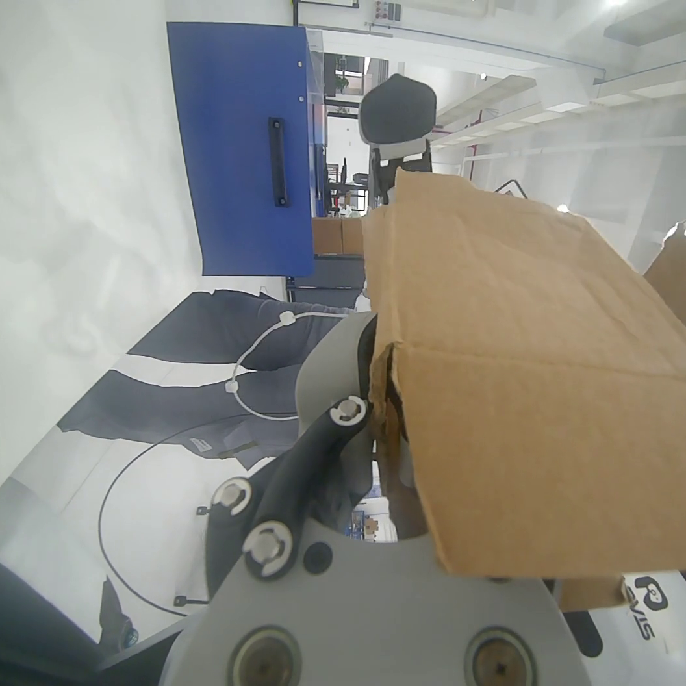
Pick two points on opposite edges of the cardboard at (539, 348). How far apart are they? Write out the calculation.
True size ≈ 14.2 cm
Endpoints: (502, 196), (603, 605)
Size in pixels = √((603 − 502)² + (605 − 196)²) = 421 px
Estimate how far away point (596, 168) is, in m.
5.113
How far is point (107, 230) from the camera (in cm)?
29.4
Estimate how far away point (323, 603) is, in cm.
5.2
